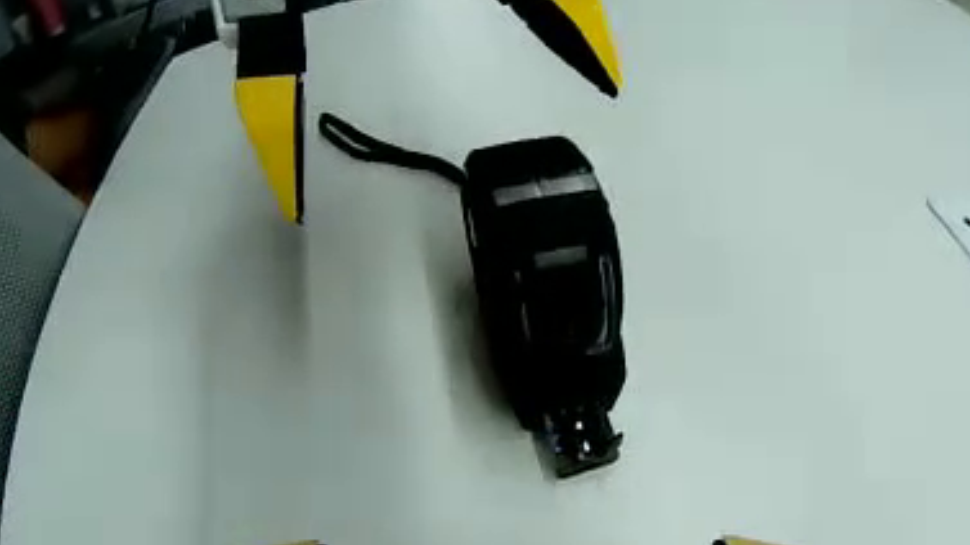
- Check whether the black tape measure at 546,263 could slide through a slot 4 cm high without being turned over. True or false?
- False.
